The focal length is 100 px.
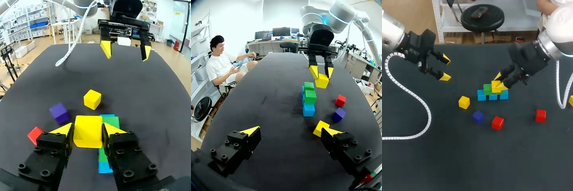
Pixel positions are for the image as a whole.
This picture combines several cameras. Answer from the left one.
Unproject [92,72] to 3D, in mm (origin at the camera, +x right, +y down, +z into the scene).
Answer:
(-8, -80, 349)

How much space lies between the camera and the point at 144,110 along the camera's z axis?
24.2cm

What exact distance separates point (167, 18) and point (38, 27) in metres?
5.644

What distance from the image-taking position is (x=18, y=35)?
2805 millimetres

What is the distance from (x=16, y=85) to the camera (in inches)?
11.64

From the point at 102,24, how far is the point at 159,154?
1.058 feet

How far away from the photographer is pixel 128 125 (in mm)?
215

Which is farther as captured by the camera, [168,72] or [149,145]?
[168,72]

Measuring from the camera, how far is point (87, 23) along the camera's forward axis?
10.562ft

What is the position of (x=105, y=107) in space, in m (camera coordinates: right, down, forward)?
(0.024, 0.030, 0.250)

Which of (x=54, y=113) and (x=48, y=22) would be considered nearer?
(x=54, y=113)

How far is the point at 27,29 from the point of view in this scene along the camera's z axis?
279.1 centimetres

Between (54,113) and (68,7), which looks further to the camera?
(68,7)

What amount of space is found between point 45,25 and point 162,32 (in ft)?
16.606

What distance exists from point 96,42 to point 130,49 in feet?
8.593

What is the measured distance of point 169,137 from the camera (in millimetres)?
184

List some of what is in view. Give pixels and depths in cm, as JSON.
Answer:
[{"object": "yellow cube", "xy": [87, 131], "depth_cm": 10.1}]

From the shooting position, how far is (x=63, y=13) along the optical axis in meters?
2.903
